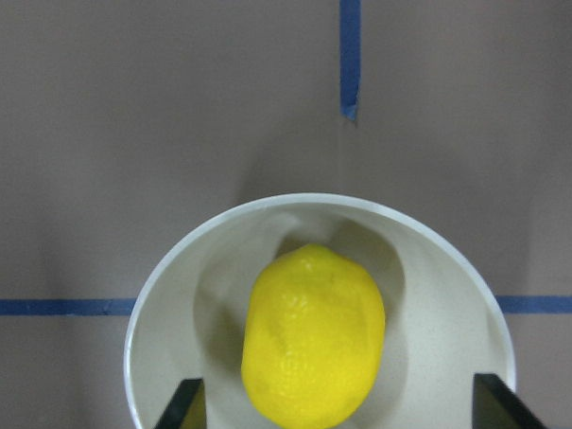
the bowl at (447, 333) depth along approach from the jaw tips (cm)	4.4
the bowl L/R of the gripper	right
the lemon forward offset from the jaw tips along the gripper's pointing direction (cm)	2.3
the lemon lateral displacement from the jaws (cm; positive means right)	-0.7
